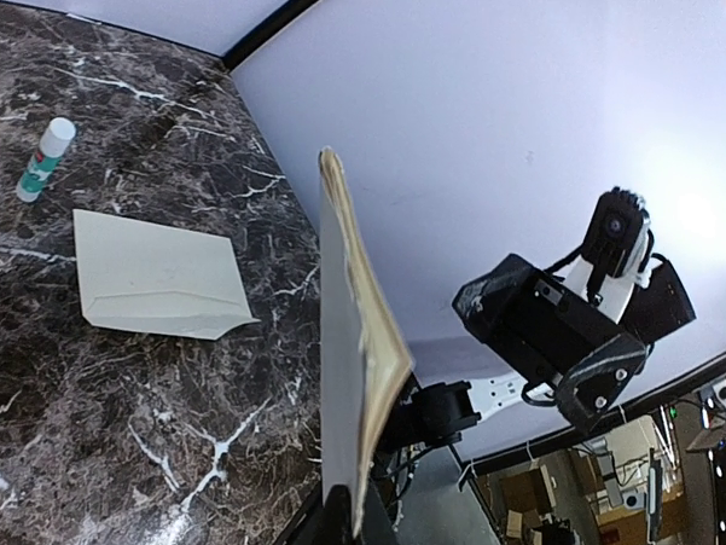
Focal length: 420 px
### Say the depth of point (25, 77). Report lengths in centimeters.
Roughly 31.1cm from the viewpoint.

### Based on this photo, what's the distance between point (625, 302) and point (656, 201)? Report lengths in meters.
My estimate is 0.482m.

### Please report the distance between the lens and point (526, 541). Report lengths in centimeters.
I'd estimate 273.6cm.

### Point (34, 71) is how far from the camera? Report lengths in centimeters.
Its depth is about 32.3cm.

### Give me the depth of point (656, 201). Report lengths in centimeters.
The camera is 58.8cm from point (656, 201).

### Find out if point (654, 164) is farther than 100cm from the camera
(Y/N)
N

